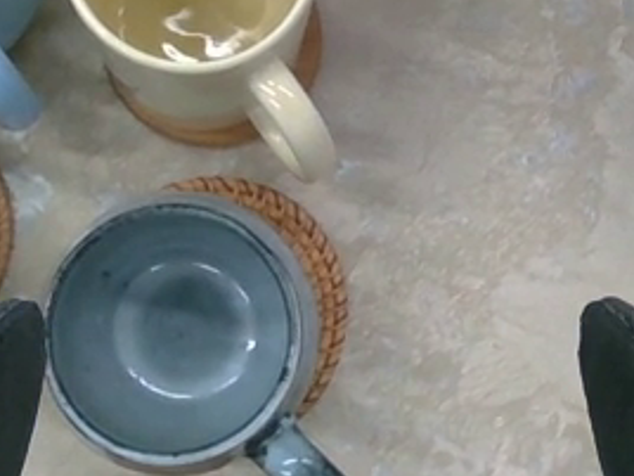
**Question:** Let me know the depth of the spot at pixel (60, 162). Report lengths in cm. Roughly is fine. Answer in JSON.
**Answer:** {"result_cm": 38}

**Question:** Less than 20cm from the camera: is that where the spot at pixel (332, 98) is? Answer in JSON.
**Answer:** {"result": false}

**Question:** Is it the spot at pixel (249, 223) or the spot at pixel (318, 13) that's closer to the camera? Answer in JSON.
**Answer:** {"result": "spot at pixel (249, 223)"}

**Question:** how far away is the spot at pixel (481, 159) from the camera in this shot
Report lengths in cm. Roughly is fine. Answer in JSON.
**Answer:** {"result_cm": 39}

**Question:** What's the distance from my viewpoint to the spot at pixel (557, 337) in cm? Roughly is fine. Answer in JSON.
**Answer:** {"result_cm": 39}

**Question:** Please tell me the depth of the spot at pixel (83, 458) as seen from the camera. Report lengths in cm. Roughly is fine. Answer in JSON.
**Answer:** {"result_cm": 37}

